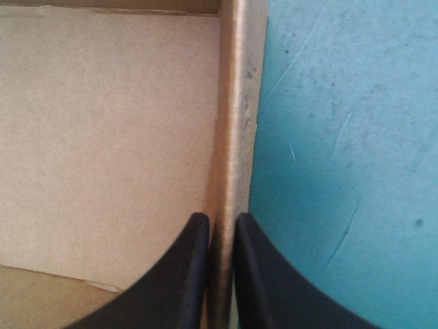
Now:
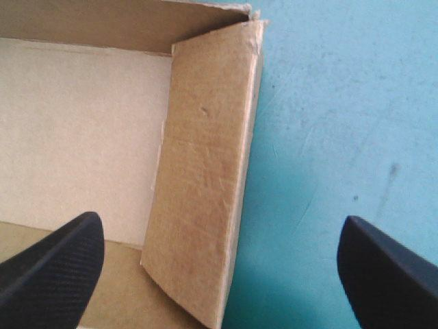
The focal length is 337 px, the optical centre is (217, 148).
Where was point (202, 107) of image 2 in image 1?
moved
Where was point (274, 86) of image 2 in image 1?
[287, 51]
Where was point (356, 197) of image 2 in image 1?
[419, 221]
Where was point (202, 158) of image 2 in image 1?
moved
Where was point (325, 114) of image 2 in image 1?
[370, 92]
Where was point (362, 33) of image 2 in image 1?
out of view
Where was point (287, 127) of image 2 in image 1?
[310, 115]
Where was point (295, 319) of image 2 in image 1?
out of view
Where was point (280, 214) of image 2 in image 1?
[302, 246]
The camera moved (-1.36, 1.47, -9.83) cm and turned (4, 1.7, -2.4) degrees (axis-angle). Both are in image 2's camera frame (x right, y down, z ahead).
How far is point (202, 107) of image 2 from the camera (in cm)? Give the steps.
In image 1: it moved, so can't triangulate
Depth by eye ≈ 21.4 cm
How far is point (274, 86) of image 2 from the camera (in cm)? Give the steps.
In image 1: (287, 51)
Lens distortion: small
Without the rotation = (287, 51) rotated by (-4, -1.7, 2.4) degrees = (279, 79)
Shift in y = 79 - 86 = -7 px, too small to triangulate
Depth by eye ≈ 29.0 cm
